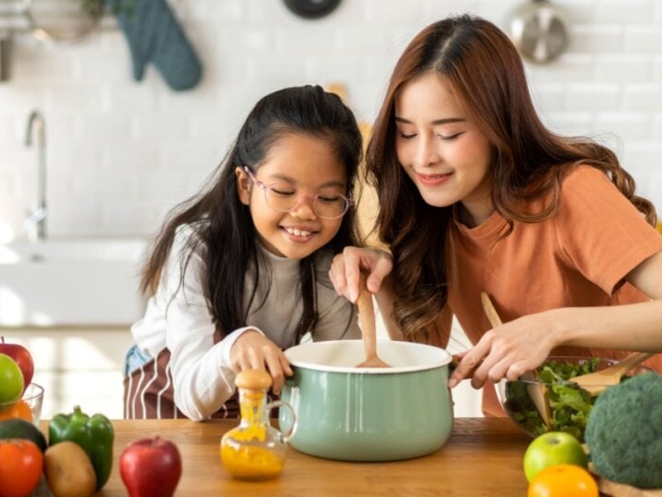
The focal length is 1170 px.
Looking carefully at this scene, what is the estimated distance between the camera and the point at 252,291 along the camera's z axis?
208 centimetres

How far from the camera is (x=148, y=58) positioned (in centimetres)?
390

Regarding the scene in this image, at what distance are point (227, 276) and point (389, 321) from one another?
1.01 ft

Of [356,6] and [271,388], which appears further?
[356,6]

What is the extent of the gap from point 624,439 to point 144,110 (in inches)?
111

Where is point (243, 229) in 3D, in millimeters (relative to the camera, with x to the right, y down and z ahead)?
(-154, -33, 2072)

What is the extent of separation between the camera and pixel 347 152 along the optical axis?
203cm

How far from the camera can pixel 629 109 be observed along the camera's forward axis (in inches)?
157

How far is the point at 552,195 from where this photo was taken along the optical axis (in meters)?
2.04

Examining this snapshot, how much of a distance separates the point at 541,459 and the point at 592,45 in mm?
2724

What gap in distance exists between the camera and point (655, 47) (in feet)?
13.0

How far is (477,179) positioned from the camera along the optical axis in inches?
78.8

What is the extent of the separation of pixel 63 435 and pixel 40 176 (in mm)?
2566

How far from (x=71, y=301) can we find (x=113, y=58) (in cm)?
102

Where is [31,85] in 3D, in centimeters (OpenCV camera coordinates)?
(-100, -54, 395)

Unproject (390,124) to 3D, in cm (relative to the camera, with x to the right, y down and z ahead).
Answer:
(10, -22, 203)

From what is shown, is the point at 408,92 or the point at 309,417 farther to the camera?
the point at 408,92

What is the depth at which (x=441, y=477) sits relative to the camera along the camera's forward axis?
1.58 m

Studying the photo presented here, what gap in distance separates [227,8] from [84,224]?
0.88 metres

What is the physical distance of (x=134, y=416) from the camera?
87.4 inches

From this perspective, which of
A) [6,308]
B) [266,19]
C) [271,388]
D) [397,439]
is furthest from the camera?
[266,19]

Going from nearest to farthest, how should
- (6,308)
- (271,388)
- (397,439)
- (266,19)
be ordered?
(397,439) → (271,388) → (6,308) → (266,19)
